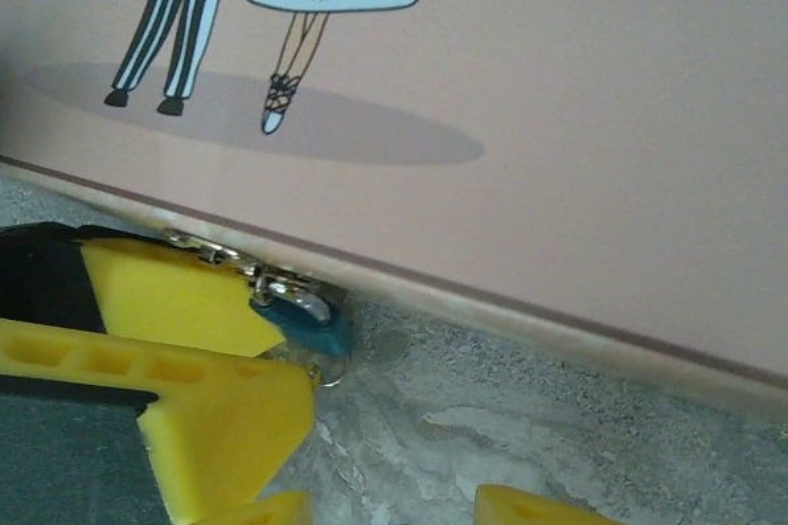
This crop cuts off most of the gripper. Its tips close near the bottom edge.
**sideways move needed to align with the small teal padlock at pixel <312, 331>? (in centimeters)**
left by 2.2cm

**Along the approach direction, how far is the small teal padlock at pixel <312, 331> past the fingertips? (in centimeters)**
6.0cm

